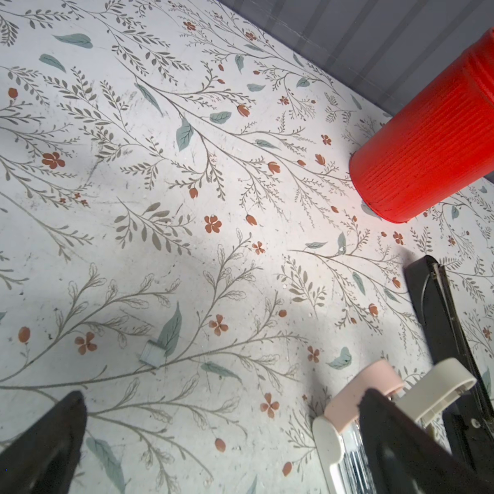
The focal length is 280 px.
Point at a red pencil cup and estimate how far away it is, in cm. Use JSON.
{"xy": [481, 115], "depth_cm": 23.0}
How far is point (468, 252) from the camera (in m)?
0.379
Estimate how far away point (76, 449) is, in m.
0.089
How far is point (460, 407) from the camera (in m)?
0.242
